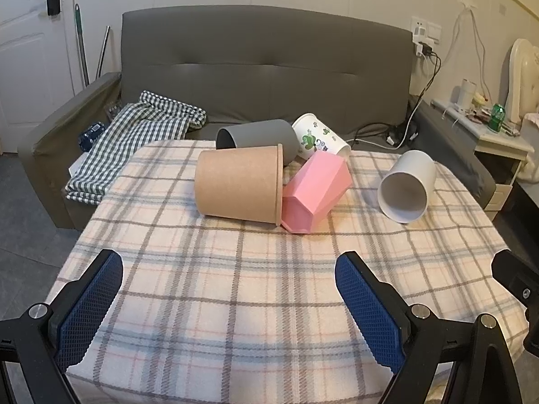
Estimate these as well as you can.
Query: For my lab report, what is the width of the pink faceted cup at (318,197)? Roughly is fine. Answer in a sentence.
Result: Side to side, the width of the pink faceted cup at (318,197) is about 55 mm.
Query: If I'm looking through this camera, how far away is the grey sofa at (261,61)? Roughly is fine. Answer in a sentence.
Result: Along the camera's viewing axis, the grey sofa is 932 mm out.
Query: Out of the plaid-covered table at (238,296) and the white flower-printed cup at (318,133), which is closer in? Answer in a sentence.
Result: Between the plaid-covered table and the white flower-printed cup at (318,133), the one closer to the camera is the plaid-covered table.
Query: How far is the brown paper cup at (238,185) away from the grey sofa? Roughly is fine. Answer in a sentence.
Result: The distance of the brown paper cup at (238,185) from the grey sofa is about 791 mm.
